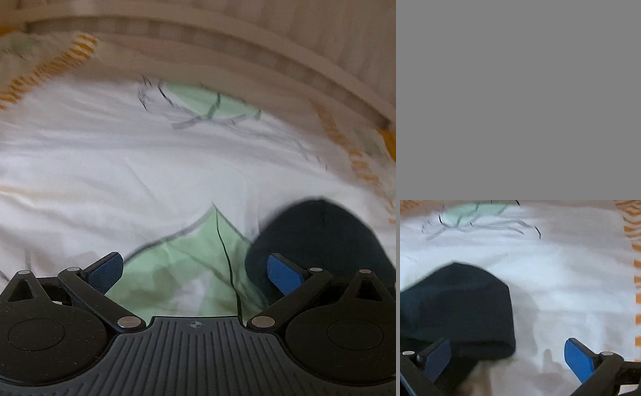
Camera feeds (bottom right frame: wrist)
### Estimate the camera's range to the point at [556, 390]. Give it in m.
About 0.170 m

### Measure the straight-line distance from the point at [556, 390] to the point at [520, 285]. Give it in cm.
About 14.8 cm

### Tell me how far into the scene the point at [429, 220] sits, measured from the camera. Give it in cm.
About 56.6 cm

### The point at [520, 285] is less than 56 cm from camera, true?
Yes

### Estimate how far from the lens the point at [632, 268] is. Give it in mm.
About 267 mm

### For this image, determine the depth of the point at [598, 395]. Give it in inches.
About 2.5 in

